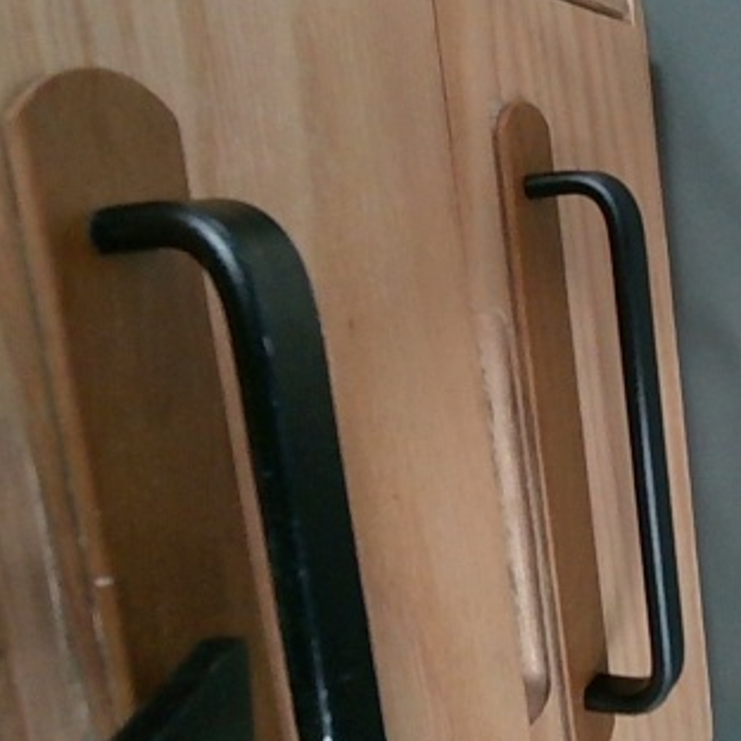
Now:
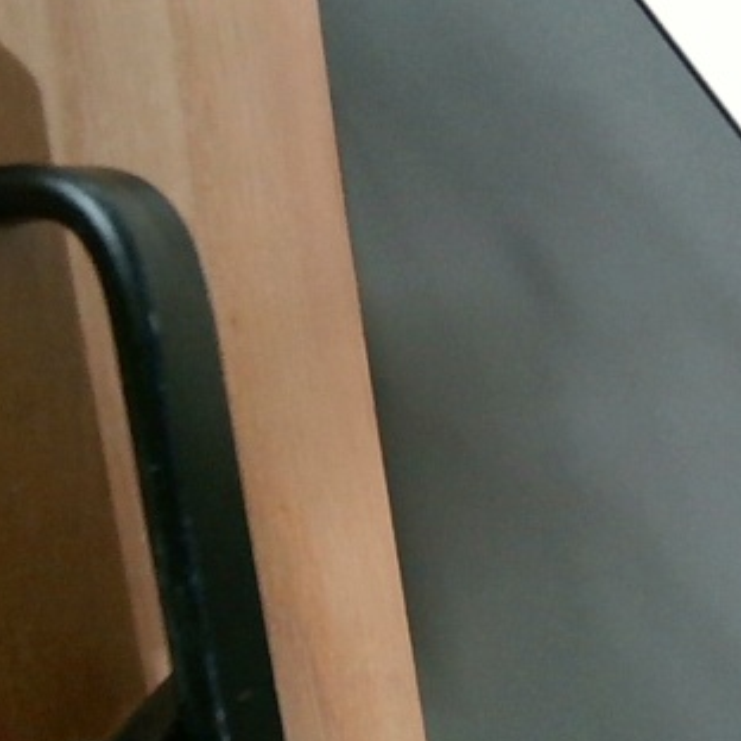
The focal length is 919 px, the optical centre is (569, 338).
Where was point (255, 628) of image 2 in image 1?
on the gripper
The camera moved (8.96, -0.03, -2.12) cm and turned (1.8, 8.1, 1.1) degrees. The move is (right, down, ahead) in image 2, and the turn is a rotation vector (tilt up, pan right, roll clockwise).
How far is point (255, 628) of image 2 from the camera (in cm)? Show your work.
In image 1: it moves with the camera, so can't triangulate
Estimated depth ≈ 12.2 cm
